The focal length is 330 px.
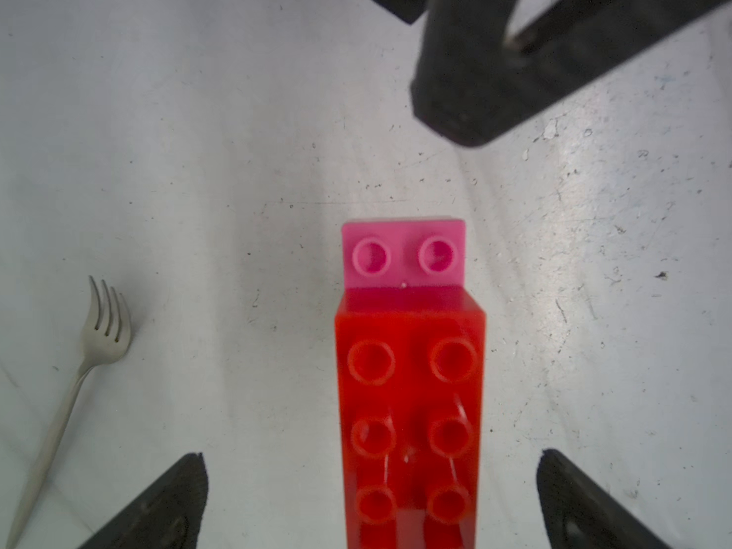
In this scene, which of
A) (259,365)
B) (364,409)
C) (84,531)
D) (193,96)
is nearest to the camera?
(364,409)

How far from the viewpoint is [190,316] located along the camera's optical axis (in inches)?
7.05

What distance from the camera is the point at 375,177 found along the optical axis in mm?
163

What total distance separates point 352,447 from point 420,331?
0.097ft

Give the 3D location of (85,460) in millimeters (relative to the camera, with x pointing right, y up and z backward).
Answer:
(-169, -105, -199)

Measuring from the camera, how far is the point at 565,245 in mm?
171

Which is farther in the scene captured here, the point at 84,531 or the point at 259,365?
the point at 84,531

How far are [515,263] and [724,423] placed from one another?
15.8 centimetres

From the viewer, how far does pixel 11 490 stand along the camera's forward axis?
20.3 centimetres

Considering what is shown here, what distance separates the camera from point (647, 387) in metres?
0.19

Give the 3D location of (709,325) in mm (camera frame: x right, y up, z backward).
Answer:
(186, -26, -180)

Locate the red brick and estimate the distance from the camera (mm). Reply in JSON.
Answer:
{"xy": [410, 414], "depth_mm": 73}

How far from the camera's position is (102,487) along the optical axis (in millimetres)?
203

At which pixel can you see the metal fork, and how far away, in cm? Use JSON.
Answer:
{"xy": [80, 384], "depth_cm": 18.5}

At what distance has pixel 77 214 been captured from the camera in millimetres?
167

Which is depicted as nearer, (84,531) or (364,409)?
(364,409)

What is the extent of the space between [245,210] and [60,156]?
0.300 feet

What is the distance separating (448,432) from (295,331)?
0.12m

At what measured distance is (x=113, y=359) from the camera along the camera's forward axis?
18.4 cm
